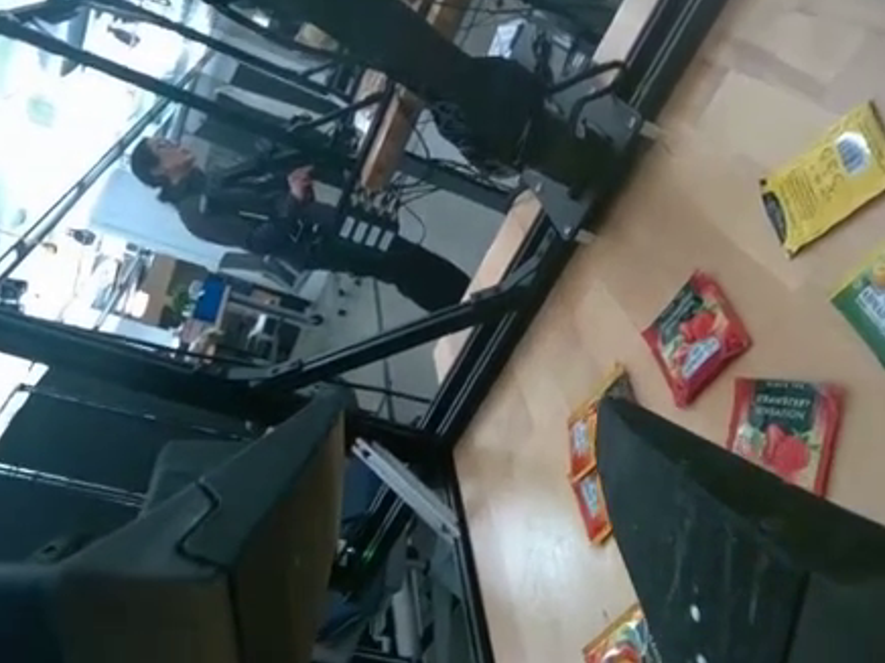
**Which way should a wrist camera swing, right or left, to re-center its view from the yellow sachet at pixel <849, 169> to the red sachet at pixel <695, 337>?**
left

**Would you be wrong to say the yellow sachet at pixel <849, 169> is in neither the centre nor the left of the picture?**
no

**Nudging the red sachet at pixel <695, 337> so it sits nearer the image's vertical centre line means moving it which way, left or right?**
left

